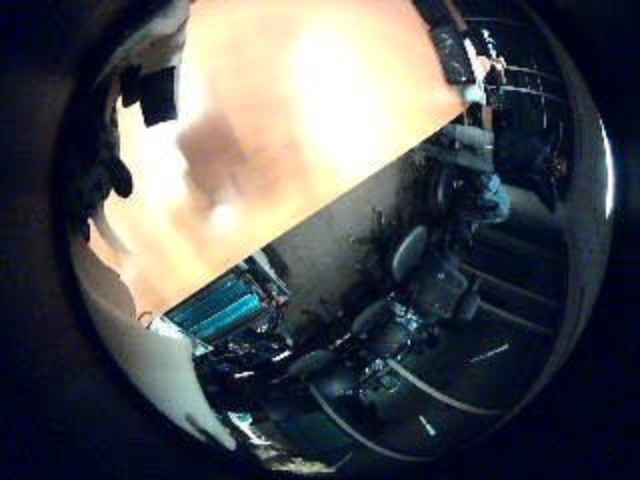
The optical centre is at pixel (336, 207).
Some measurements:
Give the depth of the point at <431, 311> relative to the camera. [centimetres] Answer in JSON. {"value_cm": 105.6}
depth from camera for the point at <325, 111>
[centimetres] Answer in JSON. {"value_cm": 23.4}
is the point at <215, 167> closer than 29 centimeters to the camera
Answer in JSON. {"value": true}
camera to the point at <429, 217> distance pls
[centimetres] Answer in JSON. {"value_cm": 227.5}
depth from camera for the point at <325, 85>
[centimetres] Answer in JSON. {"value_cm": 21.9}
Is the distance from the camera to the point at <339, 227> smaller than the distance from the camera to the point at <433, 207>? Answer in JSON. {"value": true}
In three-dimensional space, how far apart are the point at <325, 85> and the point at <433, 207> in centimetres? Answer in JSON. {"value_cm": 256.6}
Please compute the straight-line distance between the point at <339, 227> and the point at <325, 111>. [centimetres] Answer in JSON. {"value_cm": 118.1}
